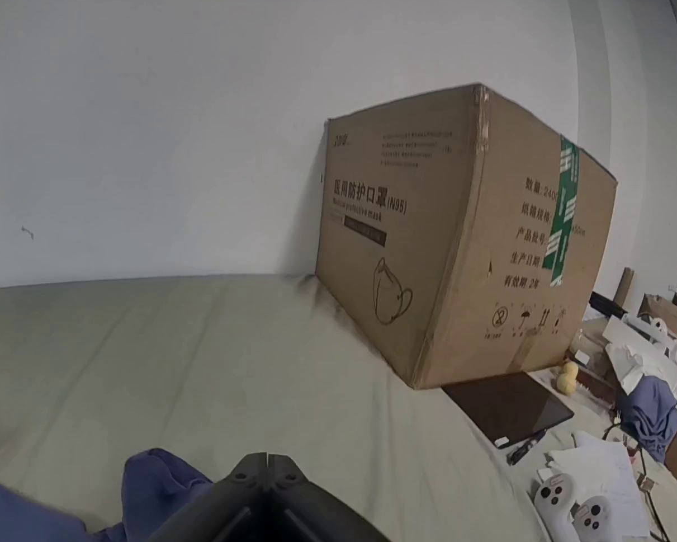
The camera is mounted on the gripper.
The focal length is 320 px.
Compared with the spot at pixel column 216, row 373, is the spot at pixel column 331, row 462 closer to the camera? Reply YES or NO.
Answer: YES
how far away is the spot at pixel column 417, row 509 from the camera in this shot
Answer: 11.4 in
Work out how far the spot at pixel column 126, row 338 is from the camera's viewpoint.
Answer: 19.8 in
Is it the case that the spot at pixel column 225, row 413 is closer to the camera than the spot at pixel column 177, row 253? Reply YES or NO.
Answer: YES
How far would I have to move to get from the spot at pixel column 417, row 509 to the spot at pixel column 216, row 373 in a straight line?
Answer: 14.1 in
